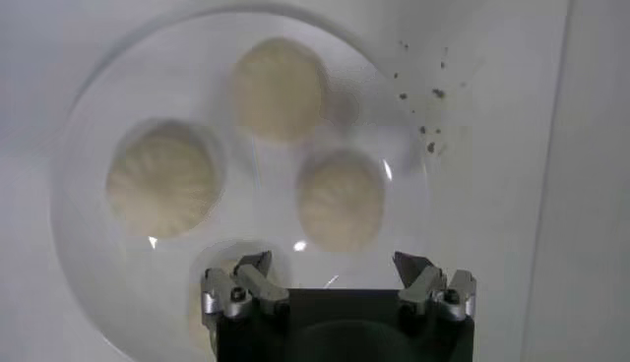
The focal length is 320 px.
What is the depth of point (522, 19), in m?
0.34
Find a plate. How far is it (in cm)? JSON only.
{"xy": [99, 275], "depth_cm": 26.9}
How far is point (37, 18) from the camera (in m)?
0.25
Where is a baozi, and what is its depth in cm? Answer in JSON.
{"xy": [340, 197], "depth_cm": 31.3}
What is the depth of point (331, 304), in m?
0.16
